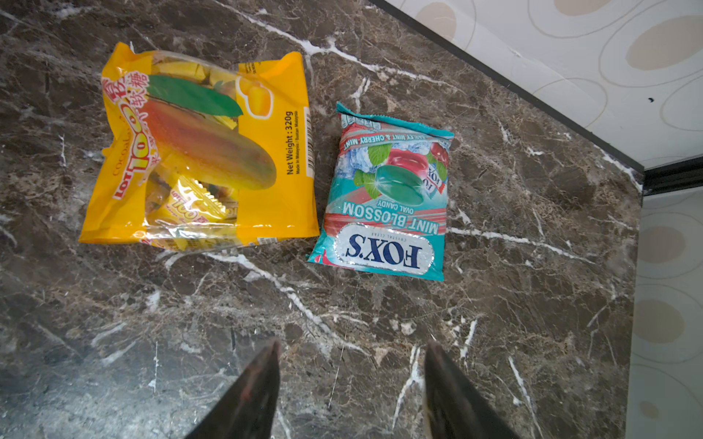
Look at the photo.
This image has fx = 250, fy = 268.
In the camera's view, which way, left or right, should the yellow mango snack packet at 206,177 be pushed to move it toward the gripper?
right
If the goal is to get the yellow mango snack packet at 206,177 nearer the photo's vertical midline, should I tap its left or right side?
left
